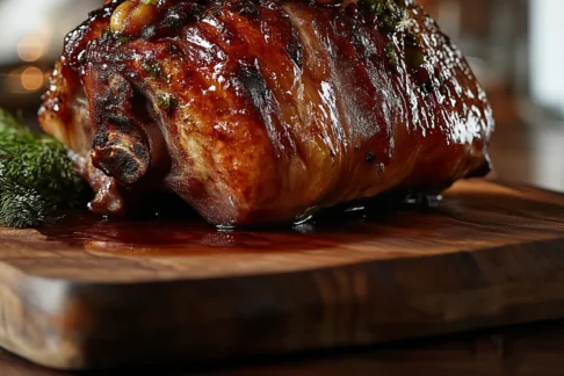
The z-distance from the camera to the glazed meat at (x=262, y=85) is 83 cm.
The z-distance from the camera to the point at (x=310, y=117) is 83 cm.
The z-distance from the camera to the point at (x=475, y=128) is 91 cm.
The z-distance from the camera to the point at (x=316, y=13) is 87 cm.
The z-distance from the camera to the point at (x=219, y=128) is 82 cm.
